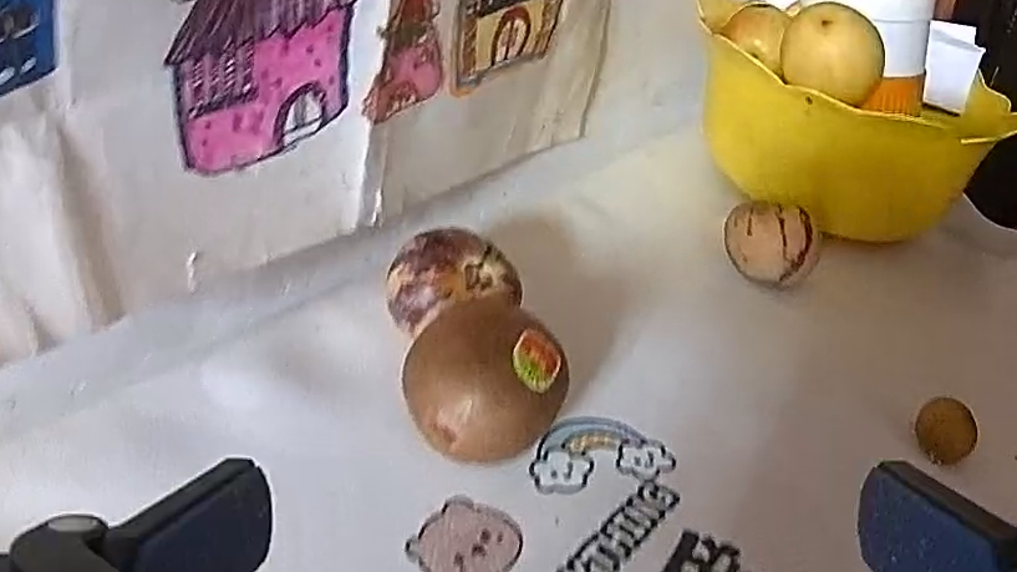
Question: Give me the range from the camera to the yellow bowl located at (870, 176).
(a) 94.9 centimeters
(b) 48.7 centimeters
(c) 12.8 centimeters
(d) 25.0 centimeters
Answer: b

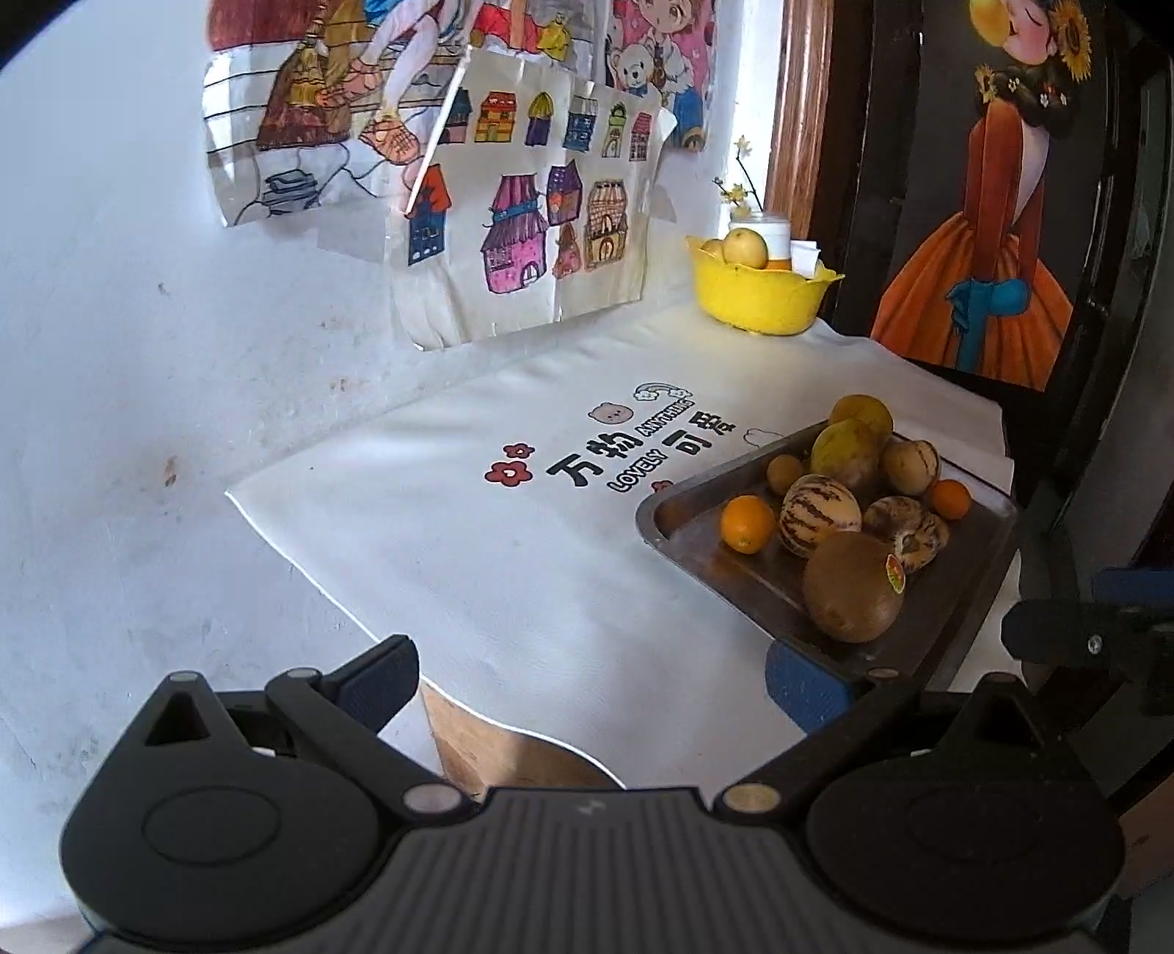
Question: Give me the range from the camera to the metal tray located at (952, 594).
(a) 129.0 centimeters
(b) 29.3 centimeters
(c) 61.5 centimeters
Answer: b

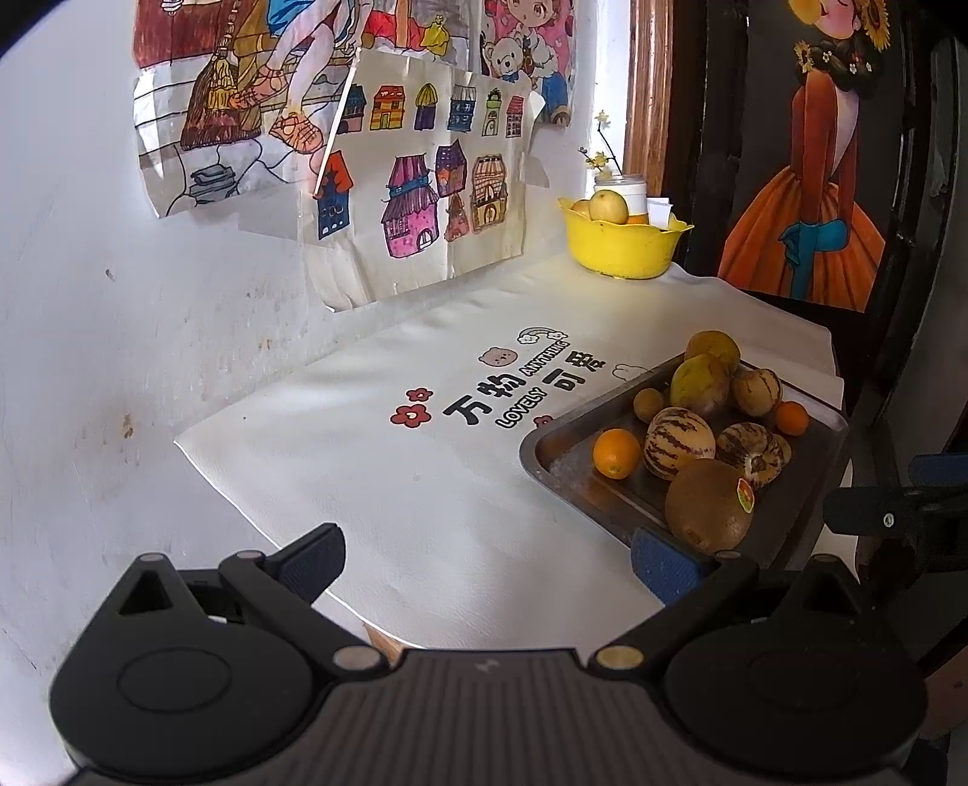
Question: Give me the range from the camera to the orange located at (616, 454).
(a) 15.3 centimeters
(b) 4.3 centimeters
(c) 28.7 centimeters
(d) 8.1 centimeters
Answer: c

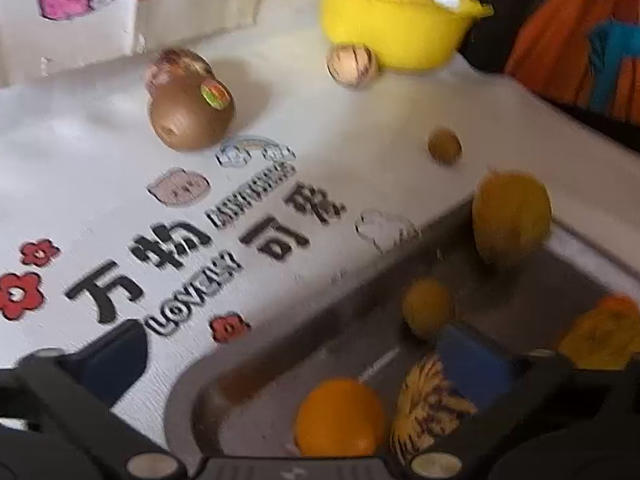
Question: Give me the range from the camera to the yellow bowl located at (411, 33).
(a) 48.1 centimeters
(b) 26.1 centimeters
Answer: a

